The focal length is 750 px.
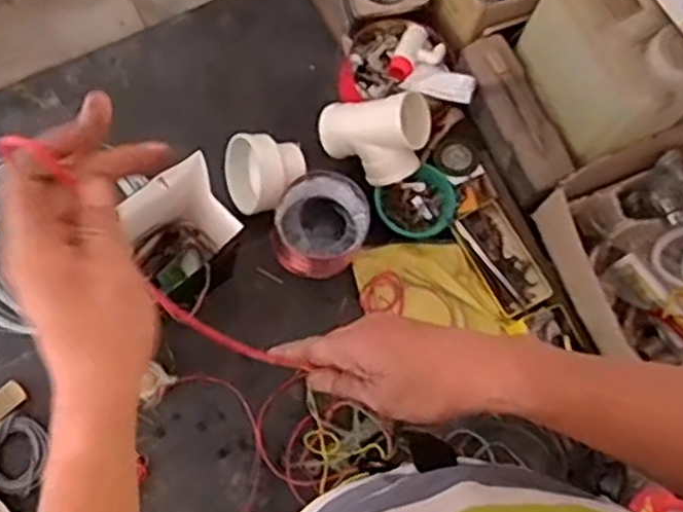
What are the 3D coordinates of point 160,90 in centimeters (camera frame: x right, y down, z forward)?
(-42.1, -38.3, 172.7)

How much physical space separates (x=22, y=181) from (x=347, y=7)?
152.0 centimetres

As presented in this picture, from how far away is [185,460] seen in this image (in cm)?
145.2

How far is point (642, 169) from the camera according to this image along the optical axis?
158.7 centimetres

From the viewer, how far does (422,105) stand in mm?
1565

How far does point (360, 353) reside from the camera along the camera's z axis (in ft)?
1.69

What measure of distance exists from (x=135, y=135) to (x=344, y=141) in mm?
496

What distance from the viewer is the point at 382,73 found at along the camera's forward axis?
5.662ft

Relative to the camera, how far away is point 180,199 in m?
1.31

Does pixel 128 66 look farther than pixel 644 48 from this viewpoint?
Yes

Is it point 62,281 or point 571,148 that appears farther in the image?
point 571,148

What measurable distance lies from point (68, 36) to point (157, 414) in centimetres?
96.0

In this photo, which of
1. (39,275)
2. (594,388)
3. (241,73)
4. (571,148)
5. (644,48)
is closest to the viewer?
(39,275)

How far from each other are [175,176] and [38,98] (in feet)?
1.89

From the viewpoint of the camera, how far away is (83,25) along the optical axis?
178.3 cm

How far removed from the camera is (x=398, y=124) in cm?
153.5

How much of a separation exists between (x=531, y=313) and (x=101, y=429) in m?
1.31

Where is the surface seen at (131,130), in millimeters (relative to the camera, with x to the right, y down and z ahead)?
(-493, -295, 1729)

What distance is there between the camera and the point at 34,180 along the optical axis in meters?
0.36

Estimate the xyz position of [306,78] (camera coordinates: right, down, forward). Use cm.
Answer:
(-8.9, -42.7, 182.8)

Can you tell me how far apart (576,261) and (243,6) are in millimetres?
925

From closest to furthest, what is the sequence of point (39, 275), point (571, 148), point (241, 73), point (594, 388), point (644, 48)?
point (39, 275) → point (594, 388) → point (644, 48) → point (571, 148) → point (241, 73)

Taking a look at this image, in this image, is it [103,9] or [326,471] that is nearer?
[326,471]
